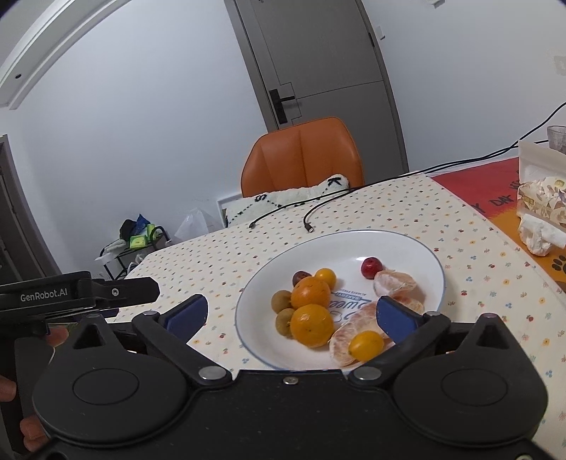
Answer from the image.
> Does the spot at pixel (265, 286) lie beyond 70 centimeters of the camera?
nope
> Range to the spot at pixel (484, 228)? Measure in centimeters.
29.7 centimeters
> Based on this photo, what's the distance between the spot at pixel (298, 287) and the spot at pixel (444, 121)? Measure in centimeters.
126.4 centimeters
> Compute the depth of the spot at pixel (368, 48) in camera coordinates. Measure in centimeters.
141.5 centimeters
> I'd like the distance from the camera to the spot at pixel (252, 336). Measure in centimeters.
23.4 centimeters
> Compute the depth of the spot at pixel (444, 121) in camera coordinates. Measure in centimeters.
107.2 centimeters
